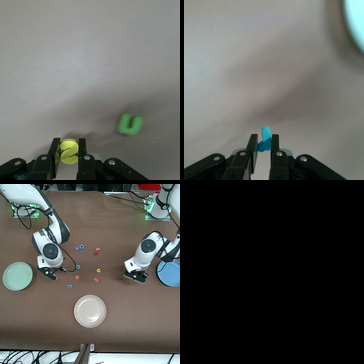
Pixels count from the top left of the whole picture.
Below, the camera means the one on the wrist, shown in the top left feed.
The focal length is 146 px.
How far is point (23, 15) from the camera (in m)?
0.19
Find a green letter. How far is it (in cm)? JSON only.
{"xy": [130, 131], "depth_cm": 17.3}
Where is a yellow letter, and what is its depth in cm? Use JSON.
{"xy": [68, 152], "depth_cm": 14.3}
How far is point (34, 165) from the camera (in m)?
0.11
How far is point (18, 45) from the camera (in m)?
0.19
